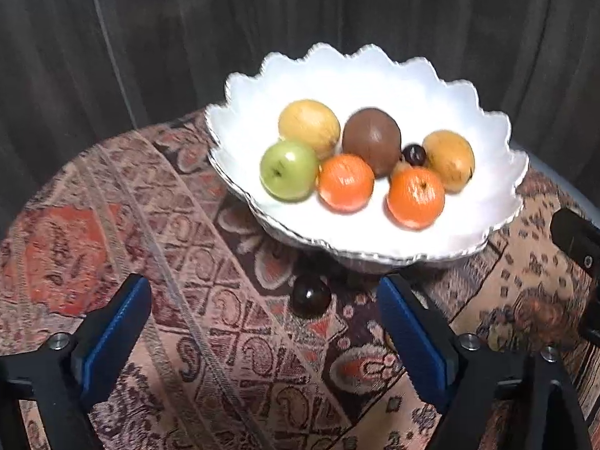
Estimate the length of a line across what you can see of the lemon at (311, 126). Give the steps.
True size ≈ 5.6 cm
Edges: (282, 110), (337, 141)
Size in pixels = √((337 − 282)² + (141 − 110)²) = 63 px
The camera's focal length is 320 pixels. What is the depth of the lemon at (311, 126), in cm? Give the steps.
Distance from the camera = focal length × true size / size in pixels = 320 × 5.6 / 63 = 28.4 cm
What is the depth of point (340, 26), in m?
0.571
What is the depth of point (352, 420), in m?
0.147
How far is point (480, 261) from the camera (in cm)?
21.0
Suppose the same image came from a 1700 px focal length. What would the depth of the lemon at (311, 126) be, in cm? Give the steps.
Distance from the camera = focal length × true size / size in pixels = 1700 × 5.6 / 63 = 151.1 cm
